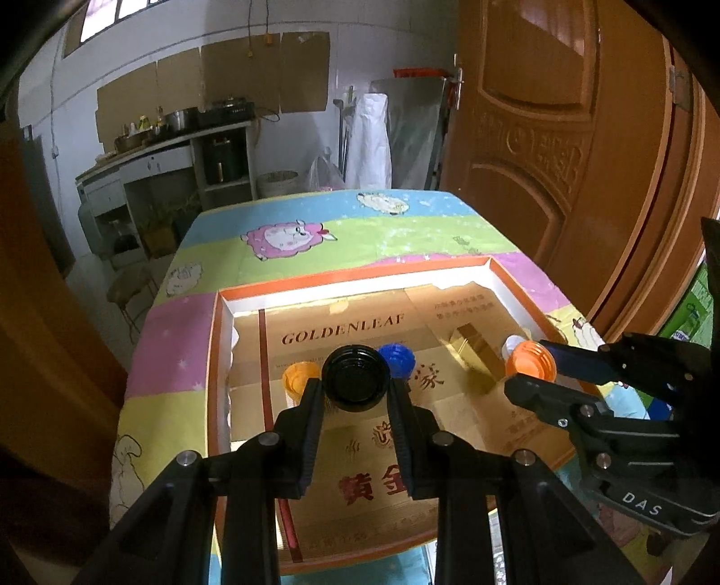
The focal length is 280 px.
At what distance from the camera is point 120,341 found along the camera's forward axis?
0.990m

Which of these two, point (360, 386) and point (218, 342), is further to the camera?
point (218, 342)

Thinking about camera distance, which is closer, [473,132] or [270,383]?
[270,383]

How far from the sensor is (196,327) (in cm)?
24.1

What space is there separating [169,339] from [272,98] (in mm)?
1931

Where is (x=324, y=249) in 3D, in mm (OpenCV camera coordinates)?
(-41, -83, 347)

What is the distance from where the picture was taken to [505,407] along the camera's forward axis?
19.2 cm

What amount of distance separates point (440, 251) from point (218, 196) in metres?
1.554

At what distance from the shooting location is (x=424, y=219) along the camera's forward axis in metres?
0.431

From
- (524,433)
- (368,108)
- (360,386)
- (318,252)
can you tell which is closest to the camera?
(360,386)

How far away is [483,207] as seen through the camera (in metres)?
0.820

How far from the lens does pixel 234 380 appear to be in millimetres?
199

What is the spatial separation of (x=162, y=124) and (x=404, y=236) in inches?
64.00

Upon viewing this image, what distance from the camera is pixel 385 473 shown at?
15.8cm

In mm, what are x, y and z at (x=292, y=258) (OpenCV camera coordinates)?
(-80, -69, 332)

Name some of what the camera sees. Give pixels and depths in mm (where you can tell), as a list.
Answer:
- shallow orange-rimmed cardboard box (360, 276): 266 mm
- gold block (477, 349): 208 mm
- black bottle cap (357, 377): 118 mm
- colourful sheep-print cloth (360, 230): 385 mm
- yellow-orange cap (299, 379)
- brown wooden door (563, 158): 437 mm

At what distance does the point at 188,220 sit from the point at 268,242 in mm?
1516

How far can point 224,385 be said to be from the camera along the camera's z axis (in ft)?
0.625
